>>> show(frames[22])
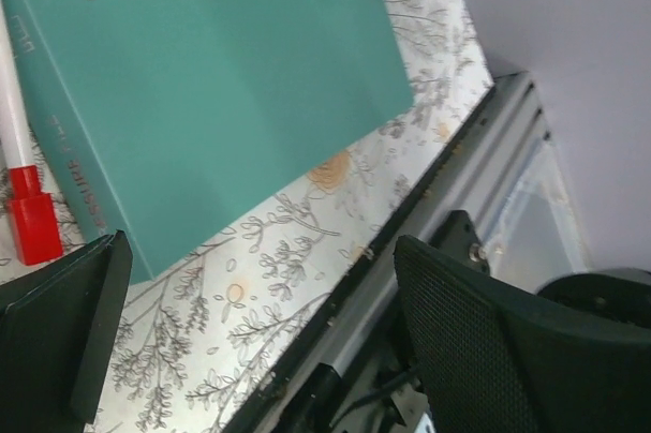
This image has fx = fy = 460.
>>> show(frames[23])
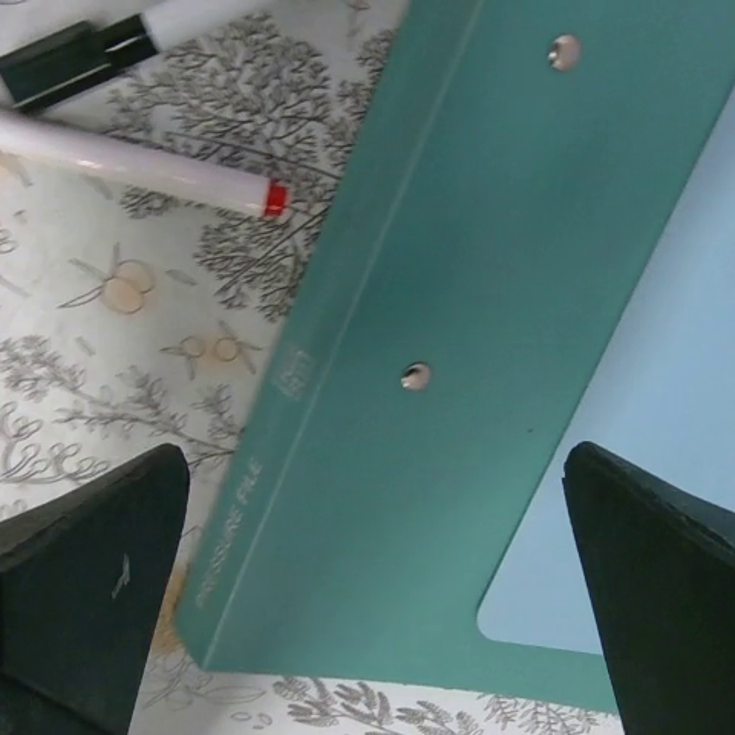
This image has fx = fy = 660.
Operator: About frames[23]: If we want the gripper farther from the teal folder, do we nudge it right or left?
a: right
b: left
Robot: b: left
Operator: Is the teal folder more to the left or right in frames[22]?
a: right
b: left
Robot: b: left
